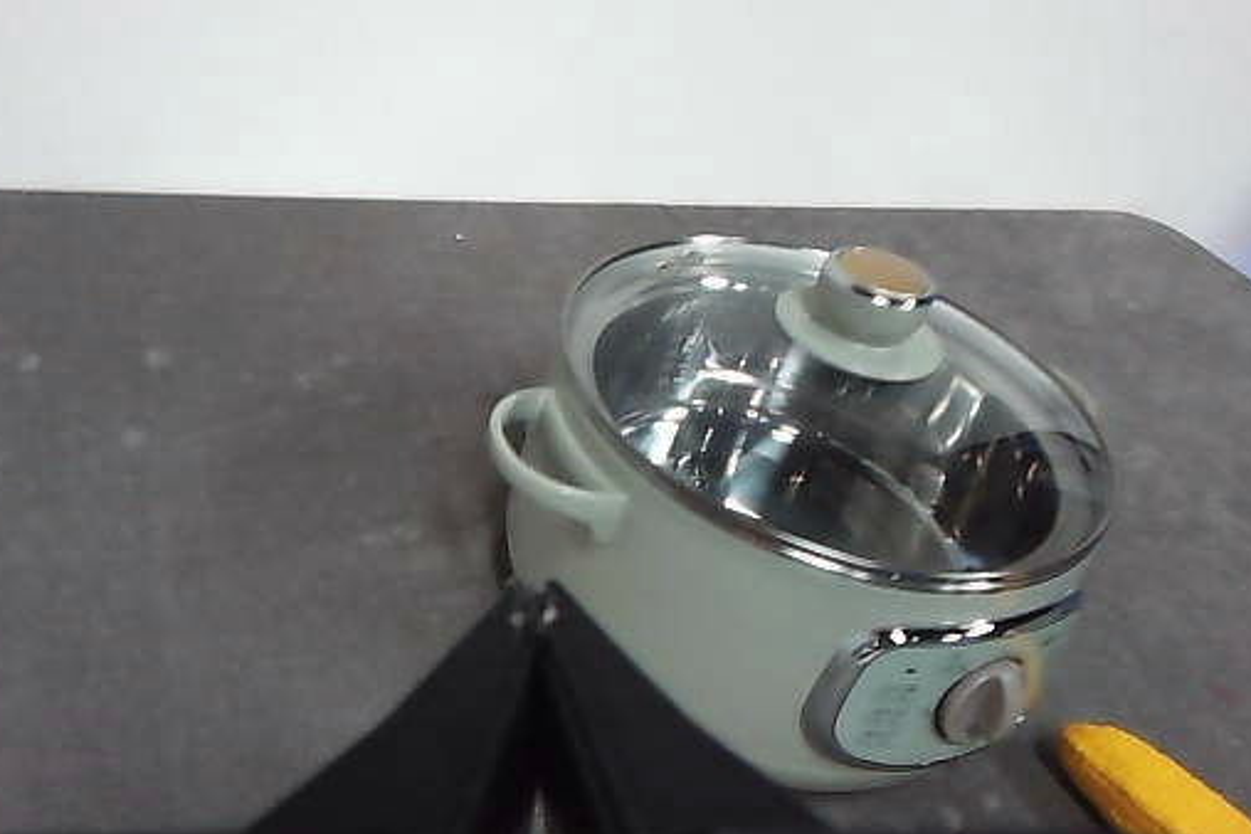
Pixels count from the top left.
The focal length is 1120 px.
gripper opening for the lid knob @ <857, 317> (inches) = 2.2
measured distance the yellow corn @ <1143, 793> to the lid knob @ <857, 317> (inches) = 9.4
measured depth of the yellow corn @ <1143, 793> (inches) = 18.7
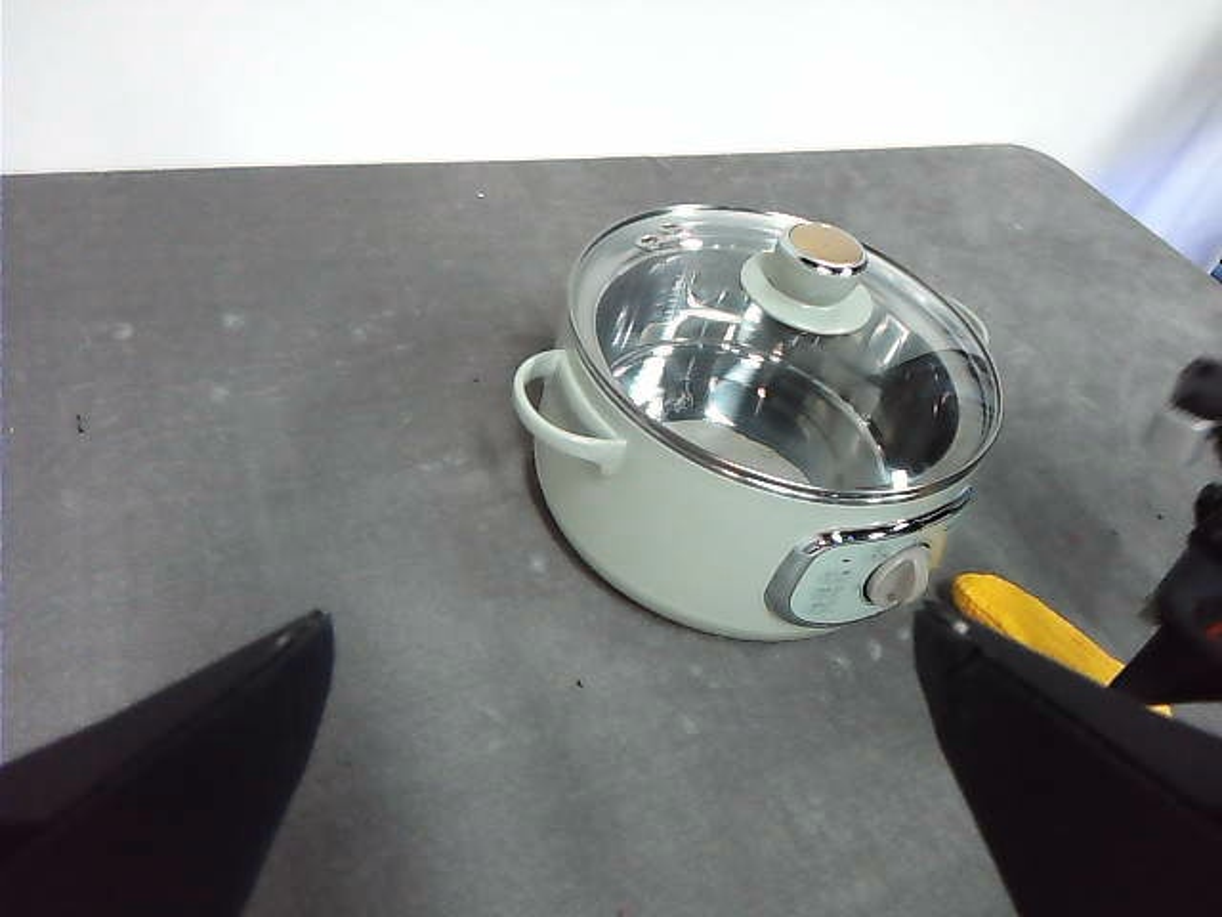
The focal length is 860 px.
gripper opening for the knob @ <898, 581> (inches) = 1.3
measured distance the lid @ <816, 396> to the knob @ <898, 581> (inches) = 7.1
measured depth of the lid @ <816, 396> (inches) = 22.6
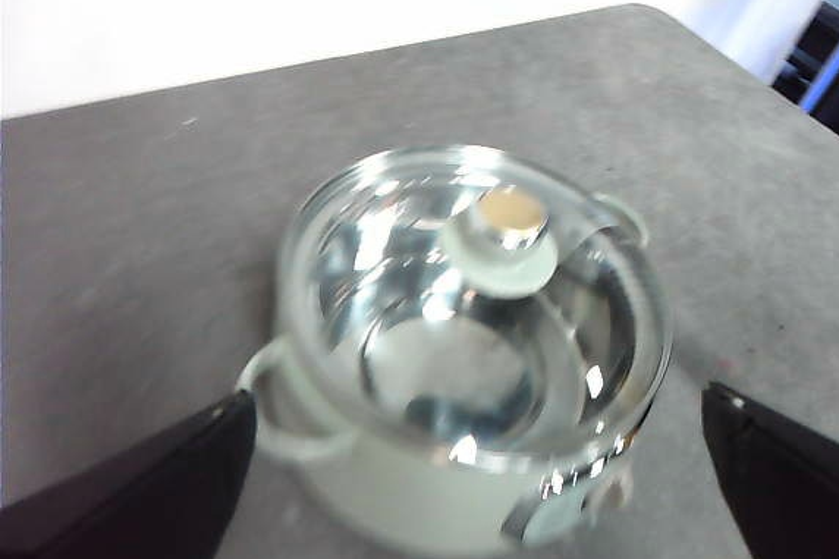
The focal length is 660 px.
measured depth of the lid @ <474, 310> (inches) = 20.7
